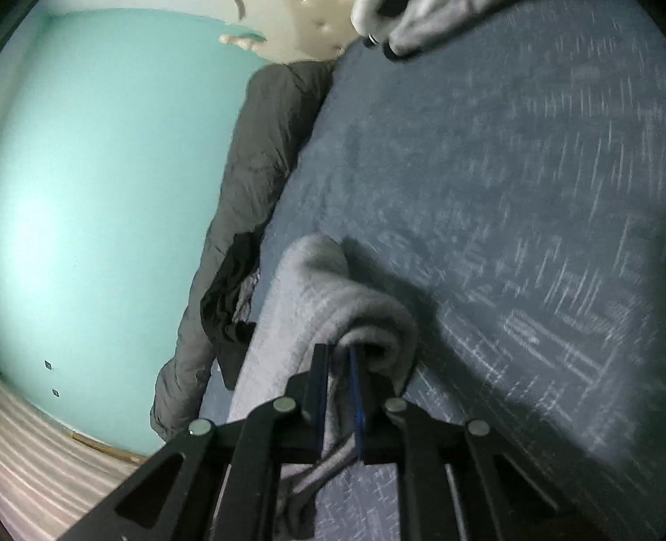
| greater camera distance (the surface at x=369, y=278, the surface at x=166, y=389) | the surface at x=166, y=389 |
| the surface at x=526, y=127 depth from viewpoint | 4.0 inches |
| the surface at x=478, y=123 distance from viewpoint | 5.6 inches |
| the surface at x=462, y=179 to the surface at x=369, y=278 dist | 4.2 inches |
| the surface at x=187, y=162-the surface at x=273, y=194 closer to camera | the surface at x=273, y=194 |
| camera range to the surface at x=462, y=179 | 5.9 inches |
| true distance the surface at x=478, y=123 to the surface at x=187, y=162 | 46.5 inches |
